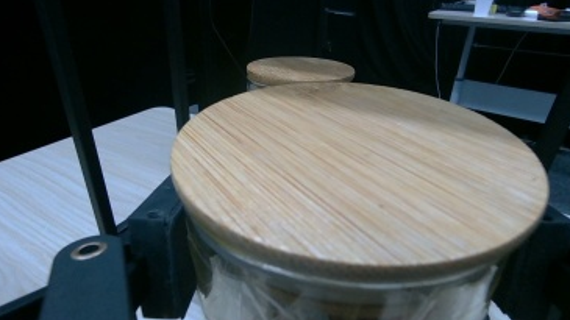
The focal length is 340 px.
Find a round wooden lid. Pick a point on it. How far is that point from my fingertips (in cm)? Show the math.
Where the fingertips would meet: pixel (327, 174), depth: about 11.2 cm
Round wooden lid: pixel (350, 181), depth: about 6.4 cm
Forward = object depth - fingertip depth = 6.4 - 11.2 = -4.8 cm
Right of the fingertips: about 0.0 cm
Down from the fingertips: about -0.1 cm
Straight-line distance = sqrt(forward^2 + right^2 + down^2) = sqrt((-4.8)^2 + 0.0^2 + (-0.1)^2) = 4.8 cm
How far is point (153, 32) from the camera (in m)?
1.451
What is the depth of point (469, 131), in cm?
8.3
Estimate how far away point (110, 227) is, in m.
0.281
